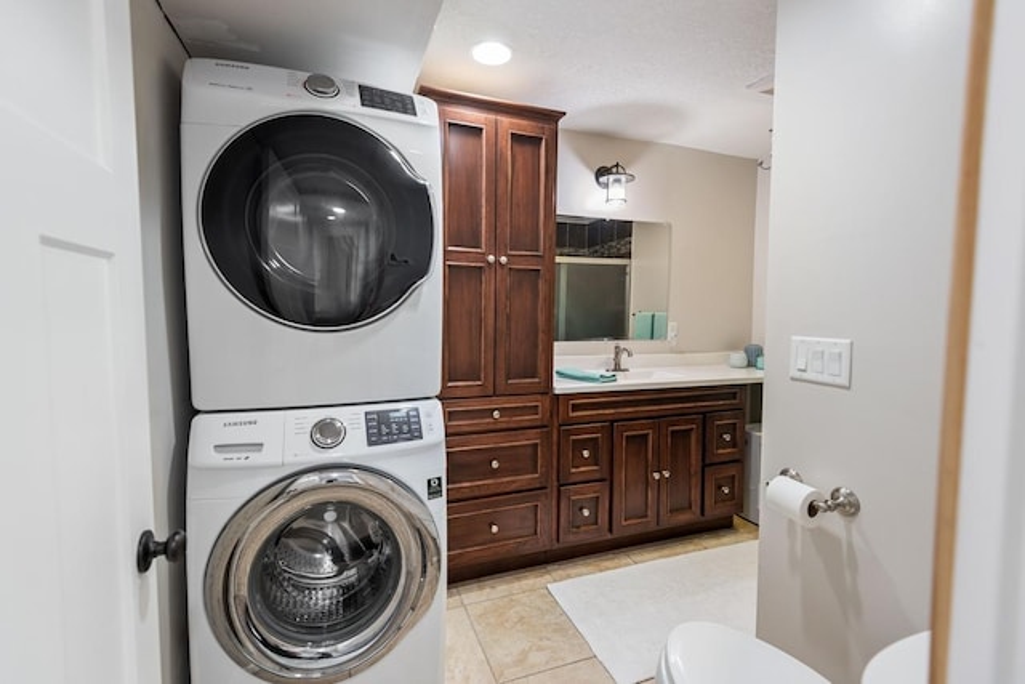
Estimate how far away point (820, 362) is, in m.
1.21
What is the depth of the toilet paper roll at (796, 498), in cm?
119.5
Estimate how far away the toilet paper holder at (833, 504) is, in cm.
116.1
